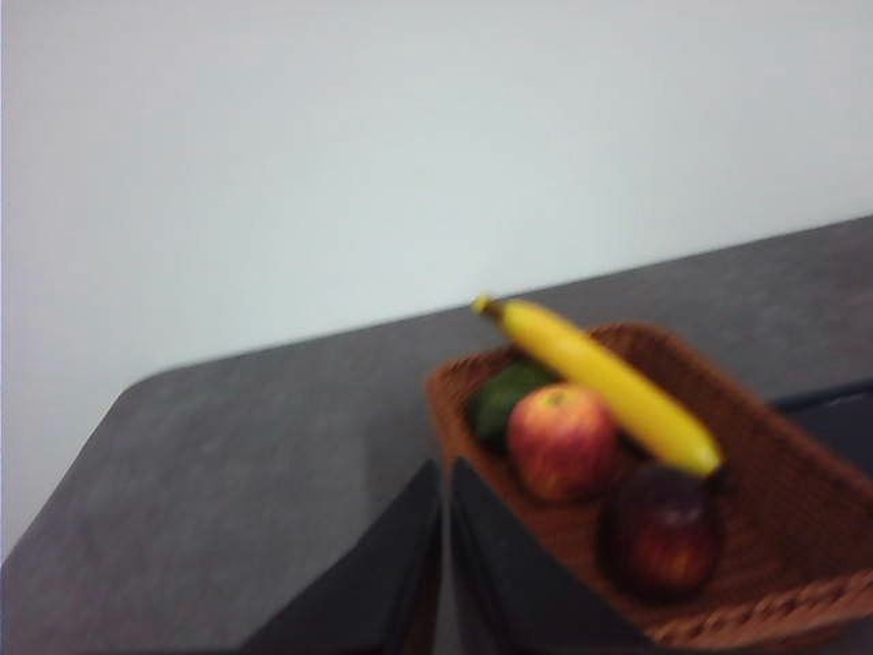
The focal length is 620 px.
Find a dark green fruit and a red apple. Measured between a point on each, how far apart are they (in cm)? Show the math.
Dark green fruit: pixel (501, 396), depth ≈ 43.8 cm
Red apple: pixel (562, 441), depth ≈ 36.5 cm
Gap across the image ≈ 3.5 cm
Depth gap = 43.8 − 36.5 = 7.3 cm
Total distance = √(gap across the image² + depth gap²) = √(3.5² + 7.3²) = 8.1 cm
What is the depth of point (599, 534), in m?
0.32
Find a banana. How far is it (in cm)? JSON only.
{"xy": [606, 382], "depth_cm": 42.6}
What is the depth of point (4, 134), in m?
0.60
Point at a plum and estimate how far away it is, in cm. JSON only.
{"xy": [664, 531], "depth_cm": 29.2}
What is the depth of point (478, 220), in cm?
73.4
